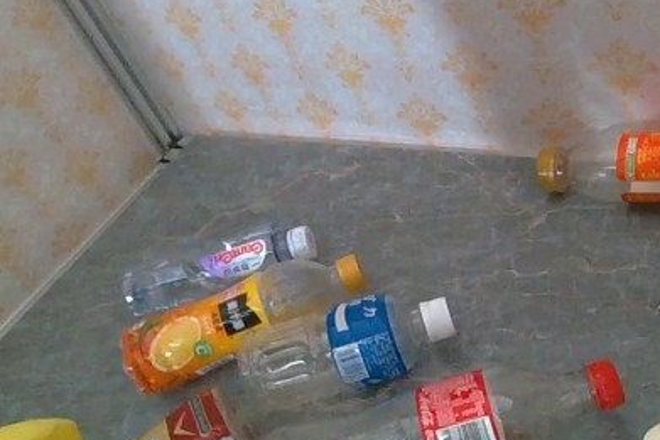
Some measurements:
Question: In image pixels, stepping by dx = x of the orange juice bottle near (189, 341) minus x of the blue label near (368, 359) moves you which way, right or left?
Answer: left

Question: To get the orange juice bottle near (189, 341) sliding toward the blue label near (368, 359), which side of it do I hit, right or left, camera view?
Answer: left

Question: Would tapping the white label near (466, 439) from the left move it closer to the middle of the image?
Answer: no

